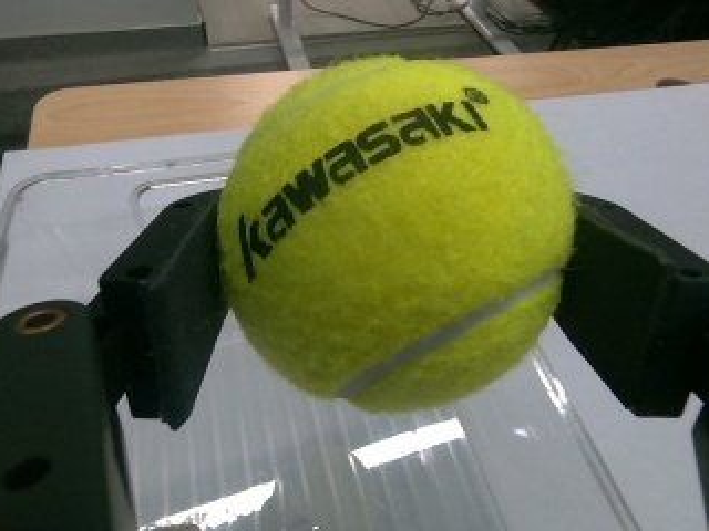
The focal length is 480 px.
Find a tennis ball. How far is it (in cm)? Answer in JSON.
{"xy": [397, 215], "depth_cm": 6.0}
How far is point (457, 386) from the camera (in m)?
0.072
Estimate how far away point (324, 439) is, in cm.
19.4
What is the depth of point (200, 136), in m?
0.315
